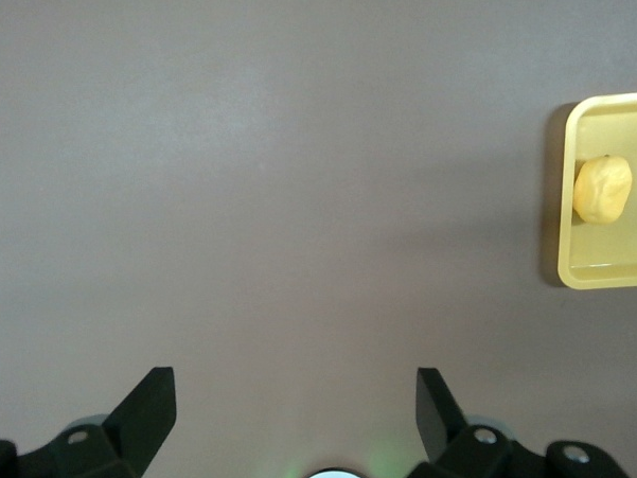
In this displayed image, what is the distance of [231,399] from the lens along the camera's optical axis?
0.68 metres

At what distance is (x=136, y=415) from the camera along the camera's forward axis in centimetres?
12.0

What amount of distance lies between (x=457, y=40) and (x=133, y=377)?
712mm

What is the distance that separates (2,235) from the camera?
64.0 centimetres

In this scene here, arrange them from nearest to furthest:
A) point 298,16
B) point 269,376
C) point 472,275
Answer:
1. point 298,16
2. point 472,275
3. point 269,376

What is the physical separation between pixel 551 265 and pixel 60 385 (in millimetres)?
816

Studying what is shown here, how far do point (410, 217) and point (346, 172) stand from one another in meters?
0.11

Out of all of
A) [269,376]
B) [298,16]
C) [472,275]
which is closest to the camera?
[298,16]

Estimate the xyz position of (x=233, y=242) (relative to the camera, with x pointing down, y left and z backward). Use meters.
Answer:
(0.005, 0.127, -0.618)

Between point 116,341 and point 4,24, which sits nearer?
point 4,24

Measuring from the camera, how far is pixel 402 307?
0.62m

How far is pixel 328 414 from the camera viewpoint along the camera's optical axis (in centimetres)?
67.5

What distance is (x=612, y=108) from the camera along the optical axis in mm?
524

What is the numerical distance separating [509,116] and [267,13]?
1.150ft

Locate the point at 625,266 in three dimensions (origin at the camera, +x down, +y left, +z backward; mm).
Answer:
(40, -444, -584)

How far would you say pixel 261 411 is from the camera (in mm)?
683

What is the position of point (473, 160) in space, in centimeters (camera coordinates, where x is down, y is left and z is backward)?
(-10.9, -21.4, -56.6)

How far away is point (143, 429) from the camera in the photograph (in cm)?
12.5

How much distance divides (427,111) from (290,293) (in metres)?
0.33

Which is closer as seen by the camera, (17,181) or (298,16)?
(298,16)

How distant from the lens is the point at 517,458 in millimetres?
101

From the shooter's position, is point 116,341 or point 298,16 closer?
point 298,16

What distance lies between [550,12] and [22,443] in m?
1.08
